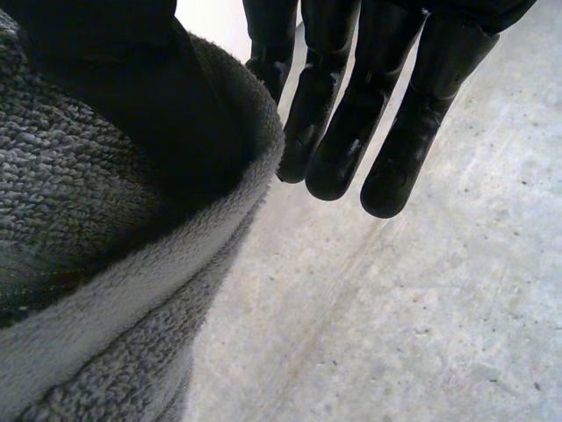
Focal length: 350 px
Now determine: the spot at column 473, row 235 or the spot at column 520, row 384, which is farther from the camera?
The more distant is the spot at column 473, row 235.
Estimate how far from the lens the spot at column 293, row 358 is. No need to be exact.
The spot at column 293, row 358 sits about 69 centimetres away.
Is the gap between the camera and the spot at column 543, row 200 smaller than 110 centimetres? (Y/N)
Y
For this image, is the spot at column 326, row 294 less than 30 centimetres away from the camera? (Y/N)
N
